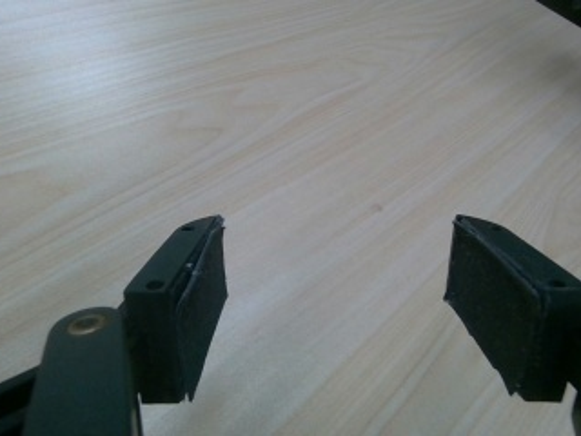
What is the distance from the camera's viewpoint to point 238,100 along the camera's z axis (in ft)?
0.756

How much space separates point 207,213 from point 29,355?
0.085m

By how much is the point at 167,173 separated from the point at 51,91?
8.0 cm

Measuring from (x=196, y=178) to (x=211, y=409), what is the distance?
0.103 metres

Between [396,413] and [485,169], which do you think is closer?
[396,413]

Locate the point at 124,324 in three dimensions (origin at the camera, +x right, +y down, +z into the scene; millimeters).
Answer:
(-29, 19, 69)

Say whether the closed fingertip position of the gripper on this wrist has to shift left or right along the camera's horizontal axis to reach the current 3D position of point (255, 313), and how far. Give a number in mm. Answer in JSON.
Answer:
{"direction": "left", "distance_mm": 27}

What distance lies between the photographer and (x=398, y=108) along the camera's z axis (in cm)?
26.0

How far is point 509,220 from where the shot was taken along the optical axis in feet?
0.728

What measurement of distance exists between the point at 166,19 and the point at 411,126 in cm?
17.7

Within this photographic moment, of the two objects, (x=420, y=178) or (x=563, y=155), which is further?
(x=563, y=155)

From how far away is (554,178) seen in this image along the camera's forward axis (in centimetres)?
25.3

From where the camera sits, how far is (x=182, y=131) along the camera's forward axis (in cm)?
20.7

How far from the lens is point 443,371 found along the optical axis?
0.162 m

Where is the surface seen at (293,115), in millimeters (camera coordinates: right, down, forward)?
(2, -61, 234)

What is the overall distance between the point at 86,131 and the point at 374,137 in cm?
15.8

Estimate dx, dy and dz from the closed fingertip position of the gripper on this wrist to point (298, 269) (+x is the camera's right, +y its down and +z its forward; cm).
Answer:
(-0.9, 1.7, 6.3)

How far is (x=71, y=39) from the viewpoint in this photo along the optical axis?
0.231m

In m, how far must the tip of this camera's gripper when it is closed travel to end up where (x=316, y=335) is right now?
0.063

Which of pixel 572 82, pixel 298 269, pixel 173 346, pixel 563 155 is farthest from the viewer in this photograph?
pixel 572 82

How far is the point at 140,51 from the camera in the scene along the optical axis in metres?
0.237

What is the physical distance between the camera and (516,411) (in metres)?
0.159

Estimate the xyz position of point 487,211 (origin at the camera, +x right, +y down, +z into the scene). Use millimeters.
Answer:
(113, -4, 223)

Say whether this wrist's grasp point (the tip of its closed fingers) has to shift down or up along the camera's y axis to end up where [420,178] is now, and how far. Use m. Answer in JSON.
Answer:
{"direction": "up", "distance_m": 0.029}

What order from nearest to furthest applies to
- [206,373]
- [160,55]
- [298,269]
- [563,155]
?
1. [206,373]
2. [298,269]
3. [160,55]
4. [563,155]

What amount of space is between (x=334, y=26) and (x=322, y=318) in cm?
23.9

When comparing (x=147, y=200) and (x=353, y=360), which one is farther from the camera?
(x=147, y=200)
